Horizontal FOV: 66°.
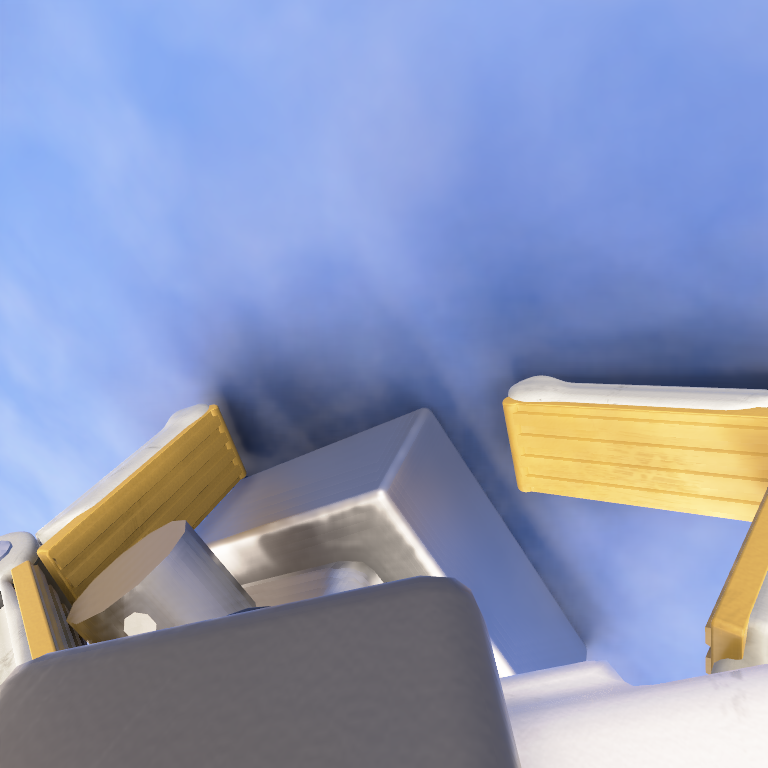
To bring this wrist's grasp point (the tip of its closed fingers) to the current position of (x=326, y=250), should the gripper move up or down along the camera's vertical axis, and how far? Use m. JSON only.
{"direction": "up", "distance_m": 0.034}

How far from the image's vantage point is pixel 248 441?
178 millimetres

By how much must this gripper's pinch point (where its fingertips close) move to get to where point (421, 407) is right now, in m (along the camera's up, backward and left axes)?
(-0.003, 0.023, -0.011)

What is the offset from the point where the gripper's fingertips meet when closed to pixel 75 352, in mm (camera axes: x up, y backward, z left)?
(13, -13, 96)

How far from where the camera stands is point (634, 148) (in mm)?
105

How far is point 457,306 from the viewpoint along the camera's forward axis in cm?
13.2

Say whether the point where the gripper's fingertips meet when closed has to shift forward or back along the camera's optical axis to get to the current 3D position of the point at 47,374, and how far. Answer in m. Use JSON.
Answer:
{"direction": "forward", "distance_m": 0.023}

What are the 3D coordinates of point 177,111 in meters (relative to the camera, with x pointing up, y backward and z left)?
(0.061, -0.132, 0.046)

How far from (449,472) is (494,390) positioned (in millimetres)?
23

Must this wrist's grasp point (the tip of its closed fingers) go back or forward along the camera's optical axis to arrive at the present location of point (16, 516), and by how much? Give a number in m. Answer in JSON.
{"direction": "forward", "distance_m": 0.079}

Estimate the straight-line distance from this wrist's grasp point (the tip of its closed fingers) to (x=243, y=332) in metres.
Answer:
0.04

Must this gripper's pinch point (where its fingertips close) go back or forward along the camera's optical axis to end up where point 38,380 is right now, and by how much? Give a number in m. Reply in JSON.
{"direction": "forward", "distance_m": 0.026}

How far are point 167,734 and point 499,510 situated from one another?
13.5cm

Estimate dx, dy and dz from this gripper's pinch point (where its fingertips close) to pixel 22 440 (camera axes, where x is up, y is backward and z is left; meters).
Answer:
(-0.018, -0.048, 0.134)

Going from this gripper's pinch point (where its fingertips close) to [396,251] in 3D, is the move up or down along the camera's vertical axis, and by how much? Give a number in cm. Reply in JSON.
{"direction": "up", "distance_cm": 3.2}

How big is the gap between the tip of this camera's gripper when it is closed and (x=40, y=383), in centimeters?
11.8

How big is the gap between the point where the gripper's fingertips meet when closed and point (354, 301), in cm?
3.9

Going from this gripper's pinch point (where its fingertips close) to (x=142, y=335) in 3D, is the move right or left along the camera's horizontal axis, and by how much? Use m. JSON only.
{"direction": "left", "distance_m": 0.069}

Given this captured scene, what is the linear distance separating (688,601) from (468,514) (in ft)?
0.20

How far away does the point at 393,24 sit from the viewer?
10.8cm
